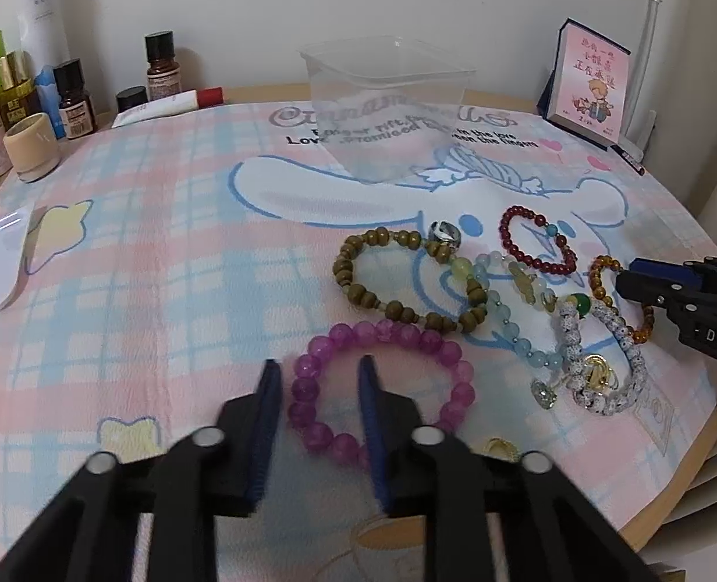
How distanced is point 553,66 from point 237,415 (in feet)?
2.167

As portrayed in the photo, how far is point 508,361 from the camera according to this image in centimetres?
14.9

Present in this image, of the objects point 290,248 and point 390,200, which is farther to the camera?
point 390,200

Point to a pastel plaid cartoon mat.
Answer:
(142, 267)

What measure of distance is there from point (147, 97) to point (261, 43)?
0.143 metres

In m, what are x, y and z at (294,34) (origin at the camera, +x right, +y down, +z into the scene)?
(-0.066, -0.296, 0.330)

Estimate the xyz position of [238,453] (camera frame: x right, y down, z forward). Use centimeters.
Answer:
(-2.8, 3.9, 7.6)

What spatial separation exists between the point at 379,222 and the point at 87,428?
0.177m

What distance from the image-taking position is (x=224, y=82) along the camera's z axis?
345 millimetres

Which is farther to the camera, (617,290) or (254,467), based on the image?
(617,290)

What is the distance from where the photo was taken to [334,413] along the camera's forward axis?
125mm

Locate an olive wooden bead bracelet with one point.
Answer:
[404,275]

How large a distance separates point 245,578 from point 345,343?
0.096m

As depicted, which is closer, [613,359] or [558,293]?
[613,359]

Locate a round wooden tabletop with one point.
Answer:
(701, 453)

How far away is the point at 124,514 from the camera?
0.056 meters

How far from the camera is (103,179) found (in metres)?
0.199

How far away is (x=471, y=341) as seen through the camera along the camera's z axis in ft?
0.507

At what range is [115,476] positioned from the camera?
0.058m

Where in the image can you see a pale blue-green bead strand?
(512, 328)

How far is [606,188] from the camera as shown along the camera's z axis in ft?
0.954

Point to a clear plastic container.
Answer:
(387, 104)

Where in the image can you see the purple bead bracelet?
[384,332]
